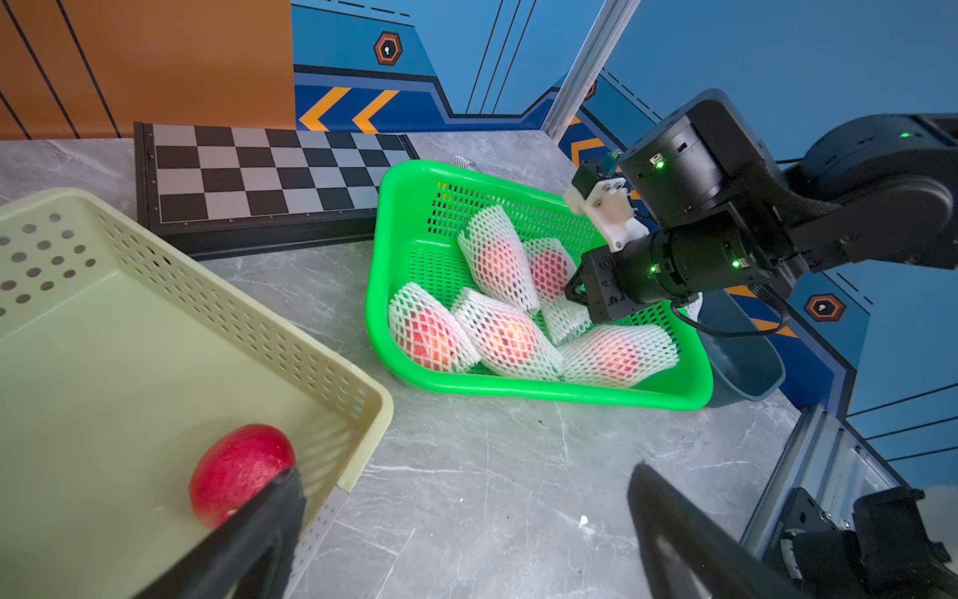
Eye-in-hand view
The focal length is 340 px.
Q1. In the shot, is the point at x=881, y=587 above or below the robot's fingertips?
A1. Below.

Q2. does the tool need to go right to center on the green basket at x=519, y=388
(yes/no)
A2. Yes.

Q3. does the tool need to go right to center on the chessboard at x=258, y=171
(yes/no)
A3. No.

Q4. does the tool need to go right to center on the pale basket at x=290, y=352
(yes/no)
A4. No.

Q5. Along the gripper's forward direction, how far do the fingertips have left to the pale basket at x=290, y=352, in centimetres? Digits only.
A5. 15.6

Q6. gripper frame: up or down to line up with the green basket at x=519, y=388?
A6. down

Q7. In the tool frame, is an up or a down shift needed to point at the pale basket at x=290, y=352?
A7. down

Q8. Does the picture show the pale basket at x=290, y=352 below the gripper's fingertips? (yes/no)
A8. No.

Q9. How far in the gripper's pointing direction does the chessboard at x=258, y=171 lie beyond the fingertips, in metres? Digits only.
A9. 0.334

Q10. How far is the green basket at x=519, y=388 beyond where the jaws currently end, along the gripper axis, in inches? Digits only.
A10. 5.7

